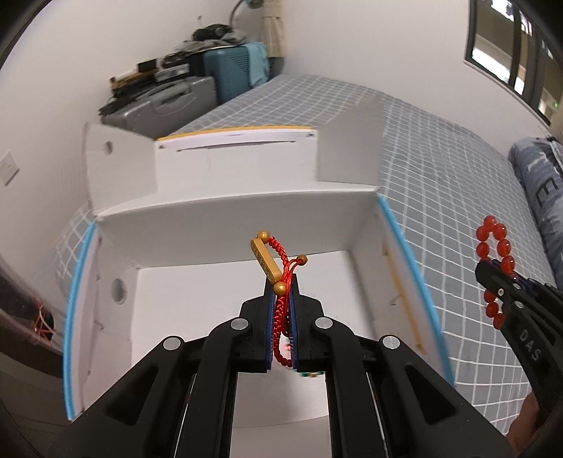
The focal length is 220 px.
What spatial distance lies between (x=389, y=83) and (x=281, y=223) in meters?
1.10

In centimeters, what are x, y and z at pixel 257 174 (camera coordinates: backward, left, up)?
(-42.4, 4.5, 11.3)

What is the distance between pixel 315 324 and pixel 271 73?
4.639 feet

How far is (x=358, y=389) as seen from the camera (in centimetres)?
4.2

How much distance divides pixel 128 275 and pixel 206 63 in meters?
0.91

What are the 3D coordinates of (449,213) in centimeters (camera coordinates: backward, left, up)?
(-41.0, -41.8, 4.3)

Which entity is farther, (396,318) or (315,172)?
(315,172)

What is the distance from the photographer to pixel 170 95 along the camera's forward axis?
23.09 inches

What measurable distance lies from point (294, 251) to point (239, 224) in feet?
0.32

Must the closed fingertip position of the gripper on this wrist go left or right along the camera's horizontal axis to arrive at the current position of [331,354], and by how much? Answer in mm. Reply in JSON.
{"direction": "right", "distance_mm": 17}

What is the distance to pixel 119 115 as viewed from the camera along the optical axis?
471 mm

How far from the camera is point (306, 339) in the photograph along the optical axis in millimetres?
69

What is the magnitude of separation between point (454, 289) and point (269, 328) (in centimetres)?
37.2

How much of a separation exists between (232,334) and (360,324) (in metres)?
0.23

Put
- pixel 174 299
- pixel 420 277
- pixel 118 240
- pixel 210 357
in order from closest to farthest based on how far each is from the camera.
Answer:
pixel 210 357 → pixel 420 277 → pixel 118 240 → pixel 174 299

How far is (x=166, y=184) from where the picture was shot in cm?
39.5

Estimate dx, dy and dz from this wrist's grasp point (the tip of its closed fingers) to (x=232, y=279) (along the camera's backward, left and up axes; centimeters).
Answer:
(-15.0, 6.4, -3.0)

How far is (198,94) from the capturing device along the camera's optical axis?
679 millimetres

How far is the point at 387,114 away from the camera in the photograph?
29.60 inches

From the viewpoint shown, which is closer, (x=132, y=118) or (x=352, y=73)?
(x=132, y=118)

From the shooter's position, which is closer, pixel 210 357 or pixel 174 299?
pixel 210 357

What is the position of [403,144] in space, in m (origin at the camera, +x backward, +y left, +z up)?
(-0.627, -0.435, 0.306)

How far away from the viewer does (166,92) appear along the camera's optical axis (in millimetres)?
577

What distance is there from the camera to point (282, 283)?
0.10 m

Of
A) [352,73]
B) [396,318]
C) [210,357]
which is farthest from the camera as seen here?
[352,73]

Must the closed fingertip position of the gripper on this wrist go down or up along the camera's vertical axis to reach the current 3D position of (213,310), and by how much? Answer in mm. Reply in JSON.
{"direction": "down", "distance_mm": 65}

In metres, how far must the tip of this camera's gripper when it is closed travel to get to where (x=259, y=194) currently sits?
0.11
